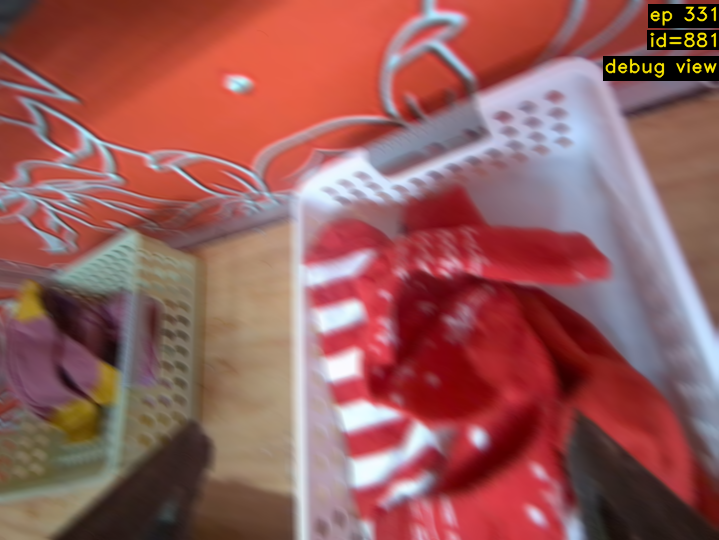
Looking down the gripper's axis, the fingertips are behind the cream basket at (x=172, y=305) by 0.253 meters.
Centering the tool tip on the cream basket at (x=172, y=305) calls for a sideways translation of 0.230 meters left.
